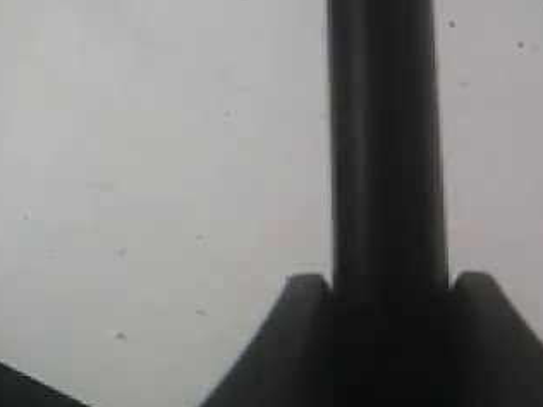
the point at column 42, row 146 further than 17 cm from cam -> yep
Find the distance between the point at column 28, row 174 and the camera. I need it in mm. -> about 298 mm
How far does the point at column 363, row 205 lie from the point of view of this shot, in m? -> about 0.108 m
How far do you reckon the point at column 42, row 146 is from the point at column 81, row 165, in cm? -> about 1.4 cm
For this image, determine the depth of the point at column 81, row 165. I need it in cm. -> about 28.9 cm
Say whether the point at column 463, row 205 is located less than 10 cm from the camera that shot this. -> nope
